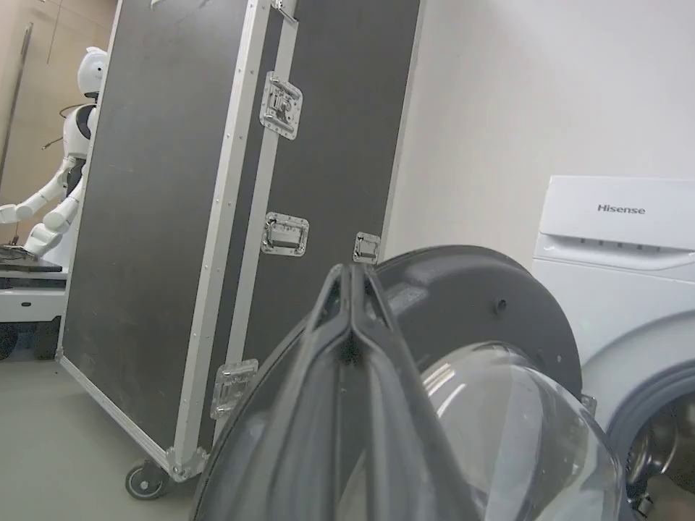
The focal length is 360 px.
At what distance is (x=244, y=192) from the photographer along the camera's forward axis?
0.766m

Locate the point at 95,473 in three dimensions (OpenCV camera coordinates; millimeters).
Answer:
(-679, 575, 948)

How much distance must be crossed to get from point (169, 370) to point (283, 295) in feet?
1.004

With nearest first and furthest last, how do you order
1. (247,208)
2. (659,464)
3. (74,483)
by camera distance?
1. (659,464)
2. (247,208)
3. (74,483)

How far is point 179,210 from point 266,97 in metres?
0.330

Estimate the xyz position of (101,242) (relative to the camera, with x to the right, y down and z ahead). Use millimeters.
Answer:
(-736, -53, 1061)

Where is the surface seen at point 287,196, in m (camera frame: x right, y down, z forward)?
(-0.148, -0.156, 0.865)

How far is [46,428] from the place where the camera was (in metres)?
1.100

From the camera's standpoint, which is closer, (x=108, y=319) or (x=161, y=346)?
(x=161, y=346)

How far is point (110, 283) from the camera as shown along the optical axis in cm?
101.3

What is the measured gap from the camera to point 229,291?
793 mm

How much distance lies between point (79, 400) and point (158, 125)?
3.415 feet

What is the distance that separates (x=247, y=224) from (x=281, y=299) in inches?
8.19

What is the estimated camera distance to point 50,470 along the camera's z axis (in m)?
0.928

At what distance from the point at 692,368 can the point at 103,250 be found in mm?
1329

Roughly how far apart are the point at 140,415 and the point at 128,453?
27.6 cm

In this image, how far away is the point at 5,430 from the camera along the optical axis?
1.051 meters

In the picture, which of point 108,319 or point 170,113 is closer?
point 170,113

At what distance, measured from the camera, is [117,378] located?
37.88 inches

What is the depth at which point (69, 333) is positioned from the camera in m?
1.156

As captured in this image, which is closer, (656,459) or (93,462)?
(656,459)

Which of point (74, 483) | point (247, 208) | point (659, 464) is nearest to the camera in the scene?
point (659, 464)

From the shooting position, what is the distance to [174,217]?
2.742ft
